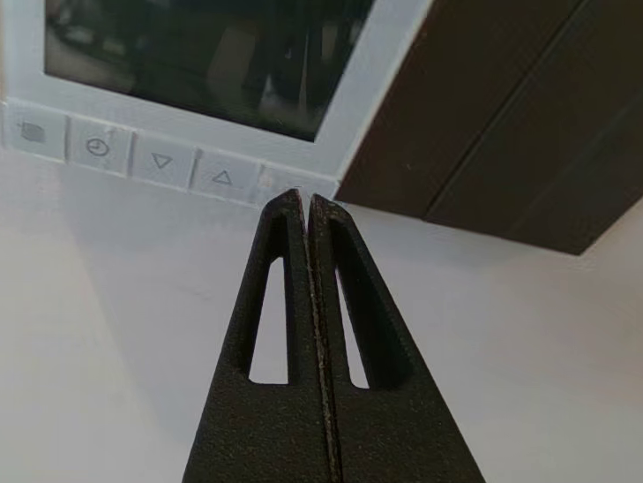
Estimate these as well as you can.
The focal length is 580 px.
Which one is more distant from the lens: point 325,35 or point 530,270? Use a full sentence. Of point 325,35 and point 530,270, the camera is farther from point 530,270.
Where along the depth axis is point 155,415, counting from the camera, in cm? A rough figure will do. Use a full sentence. The scene depth at point 155,415 is 27 cm.
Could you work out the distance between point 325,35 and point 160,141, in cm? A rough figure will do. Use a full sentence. Going straight from point 325,35 to point 160,141 covers 5 cm.
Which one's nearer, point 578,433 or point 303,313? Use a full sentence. Of point 578,433 and point 303,313, the one in front from the camera's view is point 303,313.
